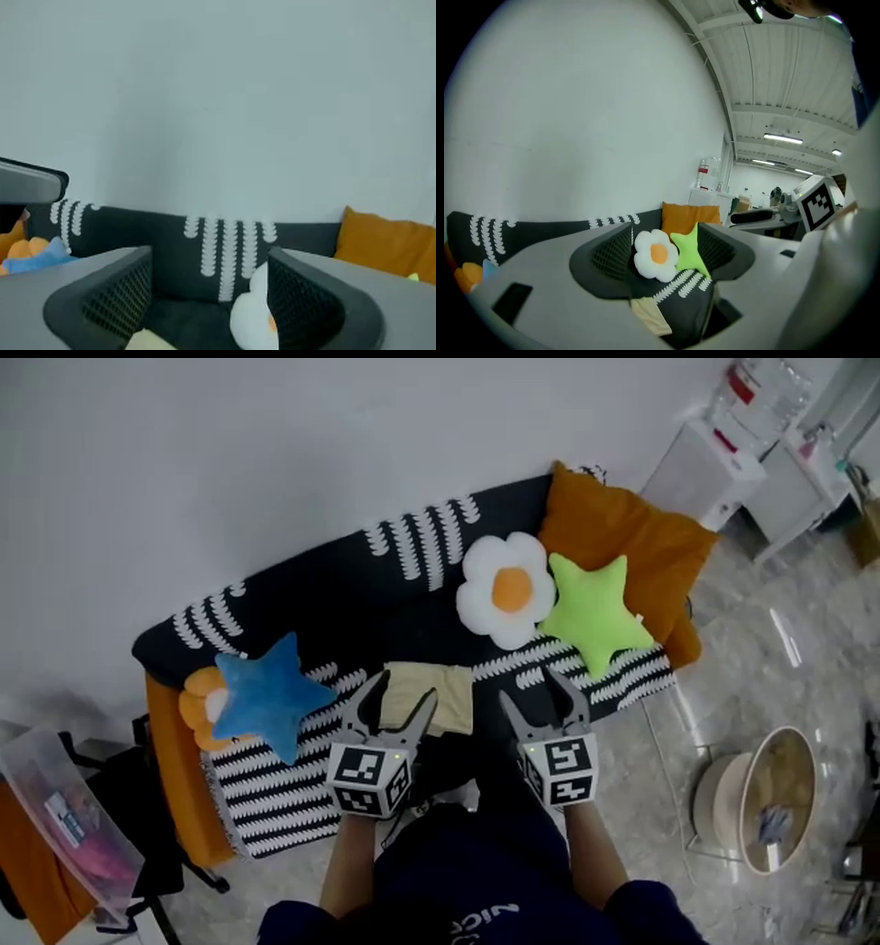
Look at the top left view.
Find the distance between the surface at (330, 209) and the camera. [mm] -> 658 mm
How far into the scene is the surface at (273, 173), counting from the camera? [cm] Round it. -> 64 cm
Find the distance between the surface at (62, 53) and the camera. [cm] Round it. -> 57 cm
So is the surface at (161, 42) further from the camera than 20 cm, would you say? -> yes
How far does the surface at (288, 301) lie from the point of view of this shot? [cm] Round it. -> 9 cm
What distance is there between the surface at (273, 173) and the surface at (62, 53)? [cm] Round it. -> 97 cm
